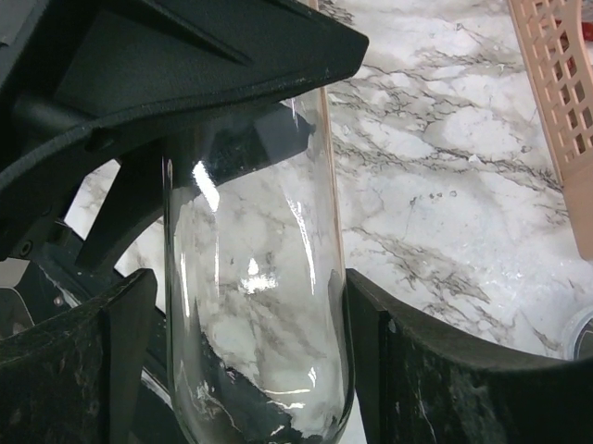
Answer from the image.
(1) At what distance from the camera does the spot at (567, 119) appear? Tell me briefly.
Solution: The depth at the spot at (567, 119) is 335 mm.
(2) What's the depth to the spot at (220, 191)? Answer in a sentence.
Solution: The z-distance from the camera to the spot at (220, 191) is 123 mm.
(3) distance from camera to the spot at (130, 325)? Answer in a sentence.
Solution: Seen from the camera, the spot at (130, 325) lies at a depth of 110 mm.
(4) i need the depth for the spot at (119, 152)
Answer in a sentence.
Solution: In camera coordinates, the spot at (119, 152) has a depth of 105 mm.
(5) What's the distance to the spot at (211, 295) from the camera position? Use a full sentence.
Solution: The distance from the camera to the spot at (211, 295) comes out to 117 mm.
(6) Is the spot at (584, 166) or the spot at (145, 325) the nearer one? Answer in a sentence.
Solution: Of the spot at (584, 166) and the spot at (145, 325), nearest the camera position is the spot at (145, 325).
